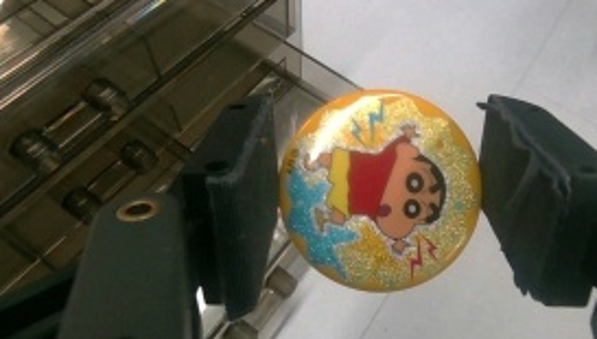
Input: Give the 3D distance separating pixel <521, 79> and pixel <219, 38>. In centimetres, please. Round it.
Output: 18
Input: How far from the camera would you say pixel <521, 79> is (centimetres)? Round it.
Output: 27
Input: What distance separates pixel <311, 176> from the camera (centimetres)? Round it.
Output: 9
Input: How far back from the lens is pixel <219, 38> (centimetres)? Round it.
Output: 19
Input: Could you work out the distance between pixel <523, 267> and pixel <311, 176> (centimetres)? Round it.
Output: 4
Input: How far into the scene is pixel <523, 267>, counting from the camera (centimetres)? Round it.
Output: 8
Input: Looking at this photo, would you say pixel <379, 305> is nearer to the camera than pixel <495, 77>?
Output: Yes
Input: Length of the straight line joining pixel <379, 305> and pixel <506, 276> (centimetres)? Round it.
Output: 6
